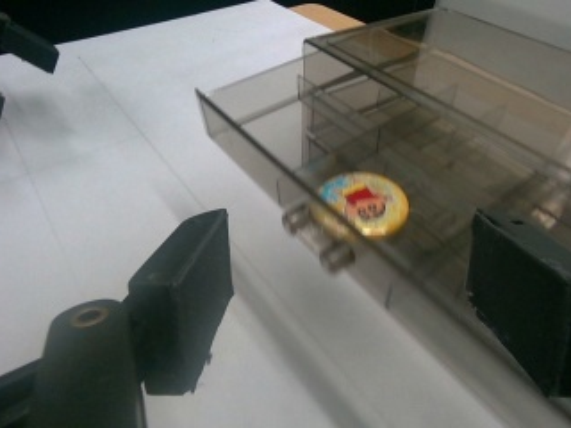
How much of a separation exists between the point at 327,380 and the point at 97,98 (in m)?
0.351

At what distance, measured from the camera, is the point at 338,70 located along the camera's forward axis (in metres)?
0.219

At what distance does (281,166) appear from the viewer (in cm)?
16.4

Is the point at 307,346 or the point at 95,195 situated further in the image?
the point at 95,195

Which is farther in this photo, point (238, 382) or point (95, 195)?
point (95, 195)

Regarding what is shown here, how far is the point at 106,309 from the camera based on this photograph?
0.068 metres

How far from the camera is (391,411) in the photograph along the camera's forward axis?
183 mm

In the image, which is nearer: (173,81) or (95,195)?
(95,195)

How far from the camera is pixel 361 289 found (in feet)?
0.760

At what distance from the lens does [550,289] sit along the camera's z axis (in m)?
0.067

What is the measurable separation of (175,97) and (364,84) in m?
0.249

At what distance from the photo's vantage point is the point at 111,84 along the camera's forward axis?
416 millimetres

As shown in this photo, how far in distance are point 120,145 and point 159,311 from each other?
0.307m

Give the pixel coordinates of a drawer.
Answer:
(313, 168)

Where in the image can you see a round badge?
(363, 204)

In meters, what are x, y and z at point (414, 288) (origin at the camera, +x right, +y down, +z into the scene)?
(0.042, 0.024, 0.122)

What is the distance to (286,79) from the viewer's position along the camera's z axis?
234 millimetres

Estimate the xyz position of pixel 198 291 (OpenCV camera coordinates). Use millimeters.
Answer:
(-17, 16, 79)

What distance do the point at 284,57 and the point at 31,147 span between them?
275 mm
